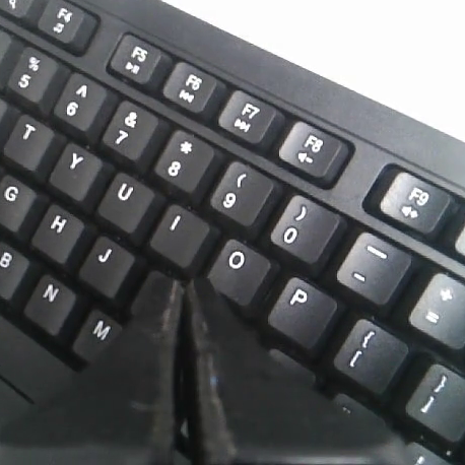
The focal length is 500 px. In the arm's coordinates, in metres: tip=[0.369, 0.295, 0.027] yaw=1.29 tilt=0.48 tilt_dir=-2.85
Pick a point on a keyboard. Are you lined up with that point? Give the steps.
Keyboard: at (63, 149)
Spot straight below the gripper: (200, 325)
Gap right in the picture ~ -0.045 m
Gap up in the picture ~ 0.051 m
Picture right, in the arm's axes = (cos(yaw), sin(yaw)) = (cos(1.29), sin(1.29)) = (0.277, 0.961)
Picture up, in the arm's axes = (-sin(yaw), cos(yaw)) = (-0.961, 0.277)
Move = gap right * picture right + gap up * picture up = -0.045 * (0.277, 0.961) + 0.051 * (-0.961, 0.277) = (-0.061, -0.029) m
Target = tip + move = (0.369, 0.295) + (-0.061, -0.029) = (0.308, 0.266) m
Distance to move = sqrt((-0.061)**2 + (-0.029)**2) = 0.068 m
Lined up (within 0.02 m)? 0.068 >= 0.02, so no
